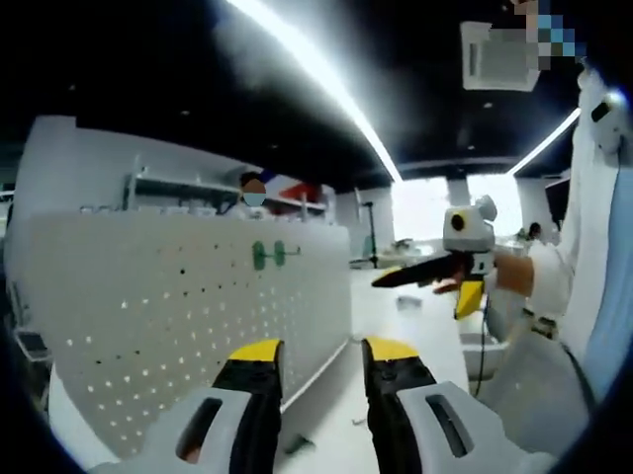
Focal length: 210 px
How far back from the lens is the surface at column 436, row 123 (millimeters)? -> Maybe 2635 millimeters.
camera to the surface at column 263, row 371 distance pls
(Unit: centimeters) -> I'd say 7.3 centimeters.
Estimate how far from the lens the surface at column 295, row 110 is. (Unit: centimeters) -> Around 245.7 centimeters.
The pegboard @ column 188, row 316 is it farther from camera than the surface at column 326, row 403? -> No.
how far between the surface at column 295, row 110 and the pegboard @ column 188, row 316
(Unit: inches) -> Best guess: 116.3 inches.
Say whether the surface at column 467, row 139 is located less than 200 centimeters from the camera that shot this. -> No.
